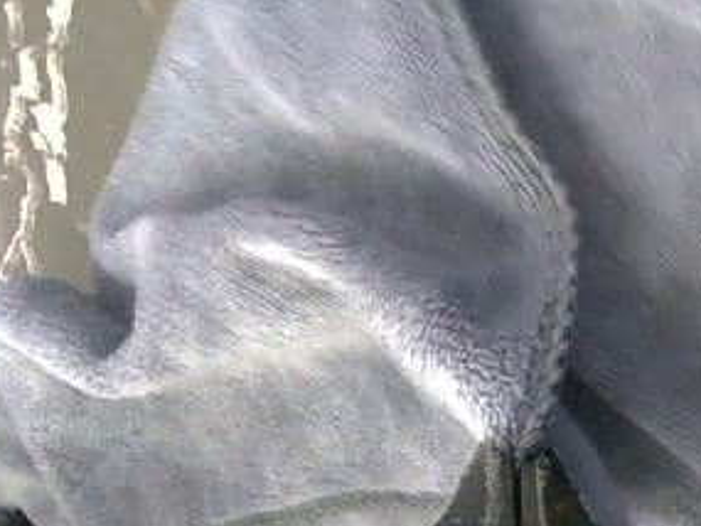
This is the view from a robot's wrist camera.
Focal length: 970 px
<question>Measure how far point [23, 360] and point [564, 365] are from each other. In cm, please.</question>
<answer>15.0 centimetres</answer>
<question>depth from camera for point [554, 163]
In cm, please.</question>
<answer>16.2 centimetres</answer>
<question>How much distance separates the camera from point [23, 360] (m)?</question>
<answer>0.257 metres</answer>
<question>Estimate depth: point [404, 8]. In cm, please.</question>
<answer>17.0 centimetres</answer>
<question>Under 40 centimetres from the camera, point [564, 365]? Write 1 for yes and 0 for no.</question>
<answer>1</answer>
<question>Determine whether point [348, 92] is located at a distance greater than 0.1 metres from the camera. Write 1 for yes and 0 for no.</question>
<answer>1</answer>
